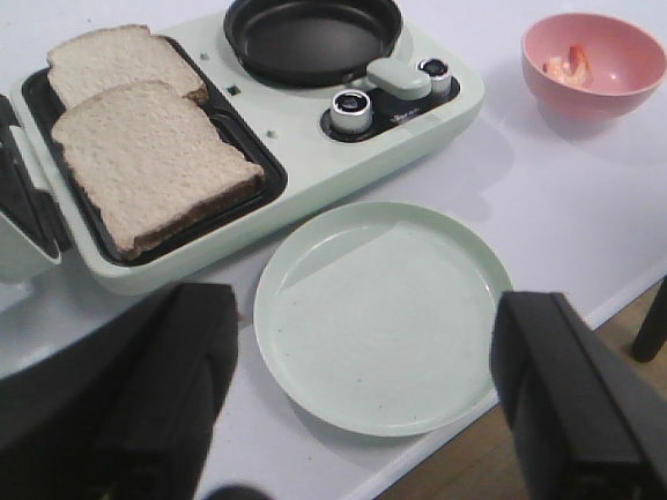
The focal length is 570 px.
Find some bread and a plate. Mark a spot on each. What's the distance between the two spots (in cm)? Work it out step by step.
Bread: pixel (147, 156), depth ≈ 40.6 cm
Plate: pixel (376, 303), depth ≈ 41.4 cm
Difference across the image ≈ 19.5 cm
Depth difference = 41.4 - 40.6 = 0.8 cm
Total distance = √(difference across the image² + depth difference²) = √(19.5² + 0.8²) = 19.5 cm
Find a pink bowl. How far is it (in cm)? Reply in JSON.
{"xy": [628, 60], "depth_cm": 56.9}
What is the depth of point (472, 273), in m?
0.43
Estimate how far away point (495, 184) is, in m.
0.50
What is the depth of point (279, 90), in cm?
49.1
